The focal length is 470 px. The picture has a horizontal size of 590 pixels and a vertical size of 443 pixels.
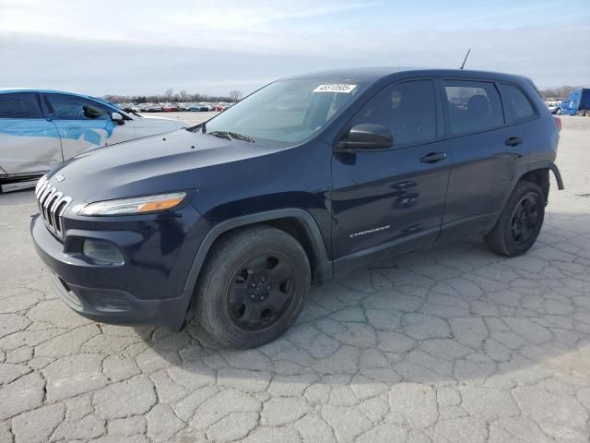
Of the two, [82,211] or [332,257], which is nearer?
[82,211]

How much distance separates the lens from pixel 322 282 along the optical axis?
3186mm

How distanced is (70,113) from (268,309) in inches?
242

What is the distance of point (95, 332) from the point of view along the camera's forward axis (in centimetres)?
308

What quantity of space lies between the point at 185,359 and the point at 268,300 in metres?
0.61

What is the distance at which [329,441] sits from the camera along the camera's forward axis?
85.6 inches

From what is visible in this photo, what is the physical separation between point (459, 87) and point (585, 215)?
11.4 ft

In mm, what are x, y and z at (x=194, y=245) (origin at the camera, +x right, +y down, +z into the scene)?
(-540, 126, 2498)

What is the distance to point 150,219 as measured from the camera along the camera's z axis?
2.39m

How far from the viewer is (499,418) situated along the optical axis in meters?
2.33

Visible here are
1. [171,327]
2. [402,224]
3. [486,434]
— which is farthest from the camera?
[402,224]

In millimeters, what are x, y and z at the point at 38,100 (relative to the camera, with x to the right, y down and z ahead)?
(-3929, -1855, 7141)

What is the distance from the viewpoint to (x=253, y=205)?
8.70 ft

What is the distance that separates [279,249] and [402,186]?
1.07 m

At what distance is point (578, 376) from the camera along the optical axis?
2686 mm

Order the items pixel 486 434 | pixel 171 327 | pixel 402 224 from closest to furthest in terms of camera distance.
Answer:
pixel 486 434, pixel 171 327, pixel 402 224

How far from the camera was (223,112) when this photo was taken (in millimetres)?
4191

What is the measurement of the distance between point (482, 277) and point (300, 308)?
6.30ft

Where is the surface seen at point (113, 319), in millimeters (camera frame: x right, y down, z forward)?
(-983, 533, 2533)

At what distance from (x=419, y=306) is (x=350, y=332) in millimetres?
694

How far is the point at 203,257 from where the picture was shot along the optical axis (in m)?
2.55

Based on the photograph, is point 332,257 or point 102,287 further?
point 332,257
